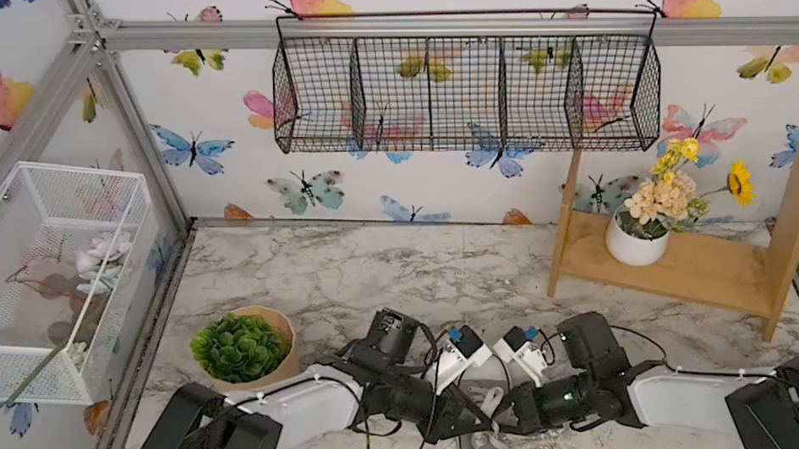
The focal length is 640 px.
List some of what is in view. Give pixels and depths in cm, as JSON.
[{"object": "wooden shelf rack", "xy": [751, 274], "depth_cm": 106.2}, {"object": "flowers in white pot", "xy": [667, 200], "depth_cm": 92.2}]
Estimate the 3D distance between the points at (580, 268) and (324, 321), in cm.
44.4
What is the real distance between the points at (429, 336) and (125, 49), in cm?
66.3
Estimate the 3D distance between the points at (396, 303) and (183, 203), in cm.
48.0
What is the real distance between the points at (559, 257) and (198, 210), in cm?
71.1
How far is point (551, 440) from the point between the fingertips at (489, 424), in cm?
13.1
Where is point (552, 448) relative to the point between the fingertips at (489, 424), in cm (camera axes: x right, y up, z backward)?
9.7, -5.2, -7.1
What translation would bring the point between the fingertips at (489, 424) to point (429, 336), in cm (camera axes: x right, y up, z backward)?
-8.1, 12.7, 7.5
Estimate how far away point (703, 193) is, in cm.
99.0
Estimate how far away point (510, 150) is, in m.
1.147
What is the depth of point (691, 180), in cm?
98.9
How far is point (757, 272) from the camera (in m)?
1.066
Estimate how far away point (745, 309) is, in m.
1.032
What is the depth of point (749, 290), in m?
1.044
